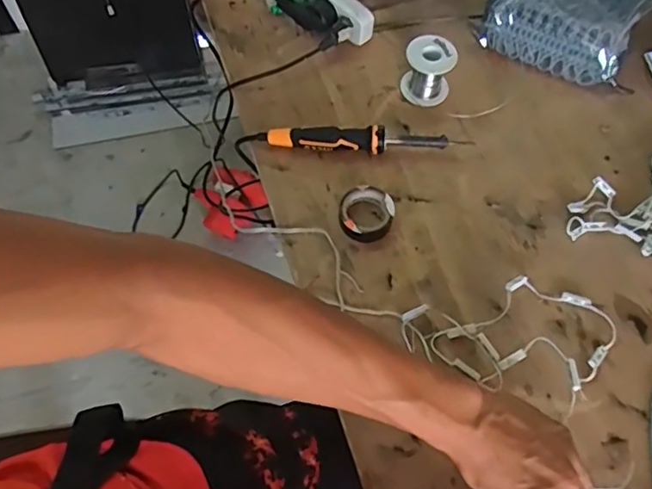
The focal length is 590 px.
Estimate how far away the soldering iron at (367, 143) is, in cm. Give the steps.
Edges: (252, 169), (471, 142)
Actual size across the view: about 23.0 cm
Apparent size = sqrt((471 - 252)^2 + (169 - 142)^2) = 221 px
Depth = focal length * actual size / apparent size = 590 * 23.0 / 221 = 61.4 cm
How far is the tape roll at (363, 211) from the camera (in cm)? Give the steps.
Edges: (366, 185), (366, 243)
Actual size across the view: about 5.7 cm
Apparent size = 243 - 185 = 58 px
Depth = focal length * actual size / apparent size = 590 * 5.7 / 58 = 58.0 cm
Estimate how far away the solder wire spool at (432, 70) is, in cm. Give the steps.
Edges: (429, 34), (429, 107)
Actual size across the view: about 8.1 cm
Apparent size = 107 - 34 = 73 px
Depth = focal length * actual size / apparent size = 590 * 8.1 / 73 = 65.5 cm
